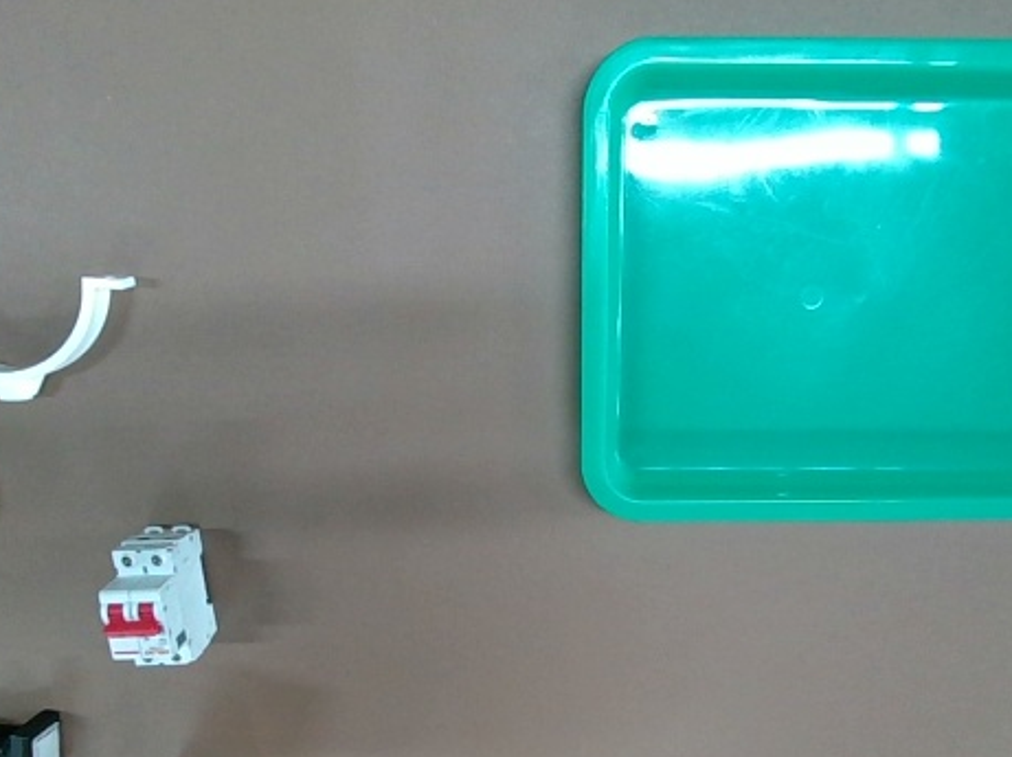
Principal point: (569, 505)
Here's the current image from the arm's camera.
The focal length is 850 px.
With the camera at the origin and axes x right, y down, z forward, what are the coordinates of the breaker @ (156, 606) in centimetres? (-23.8, 5.8, 48.8)
